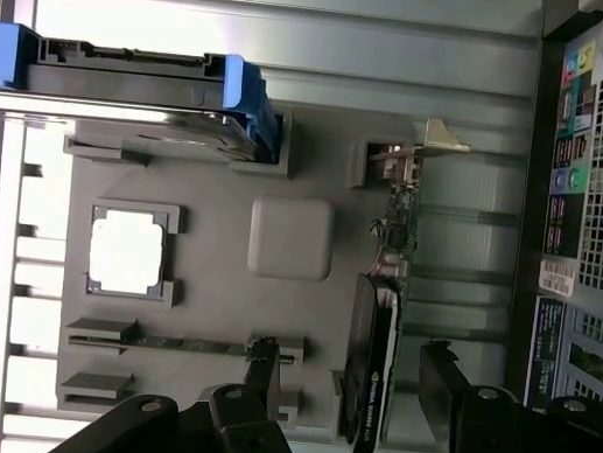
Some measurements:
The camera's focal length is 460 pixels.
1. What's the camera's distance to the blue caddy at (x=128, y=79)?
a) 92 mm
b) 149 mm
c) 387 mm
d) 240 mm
b
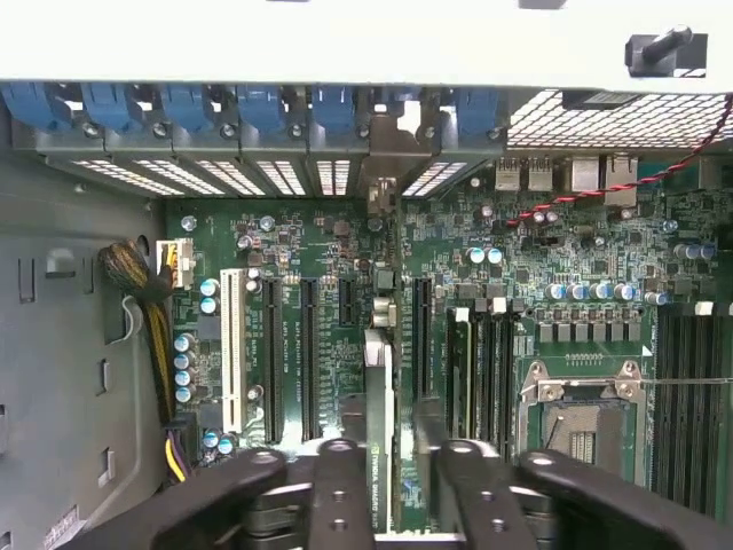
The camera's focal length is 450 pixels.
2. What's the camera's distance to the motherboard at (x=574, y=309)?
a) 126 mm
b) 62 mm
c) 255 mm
c
